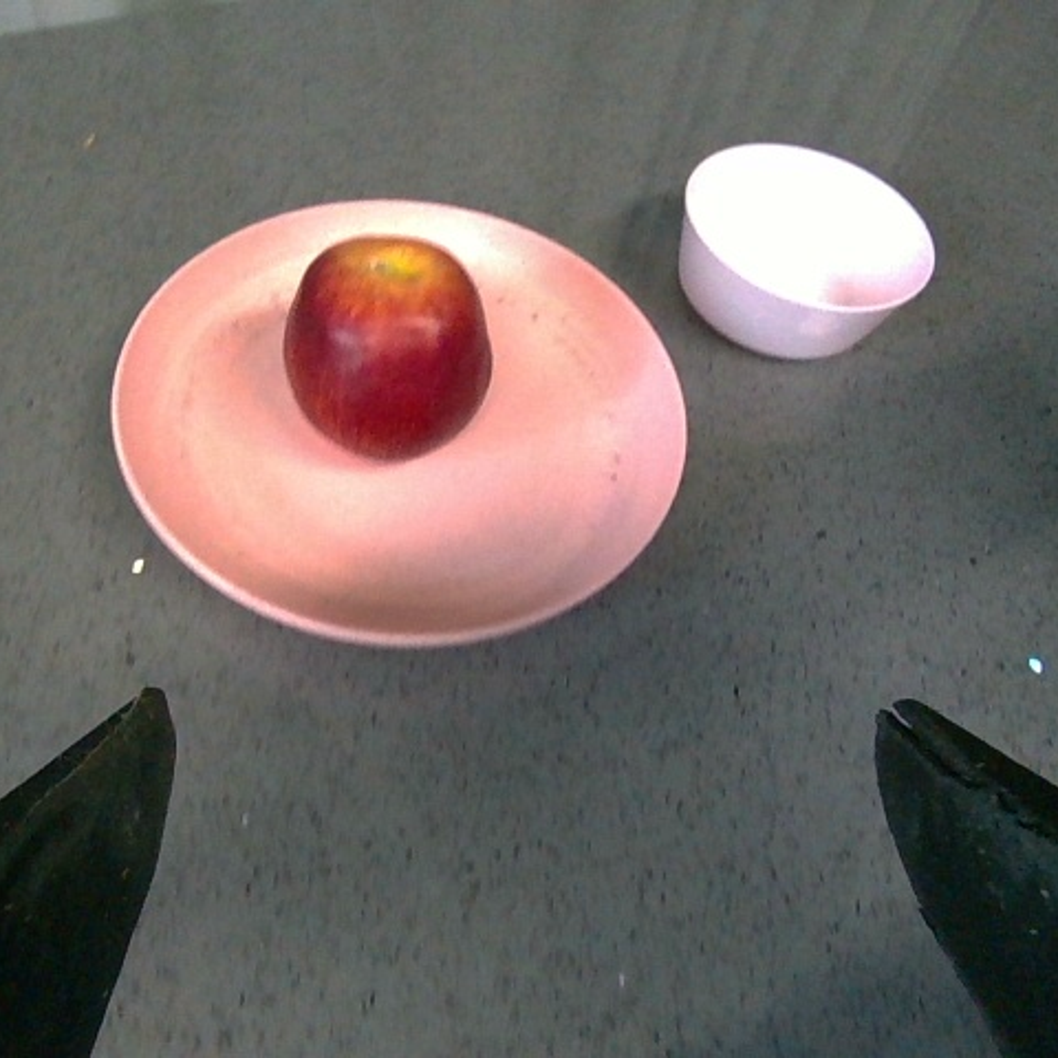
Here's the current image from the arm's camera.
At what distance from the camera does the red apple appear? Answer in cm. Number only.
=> 29.8
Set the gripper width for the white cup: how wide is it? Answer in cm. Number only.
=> 11.3
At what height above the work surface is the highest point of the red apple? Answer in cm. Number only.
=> 7.5
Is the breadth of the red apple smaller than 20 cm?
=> yes
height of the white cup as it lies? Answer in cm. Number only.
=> 4.0
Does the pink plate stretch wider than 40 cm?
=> no
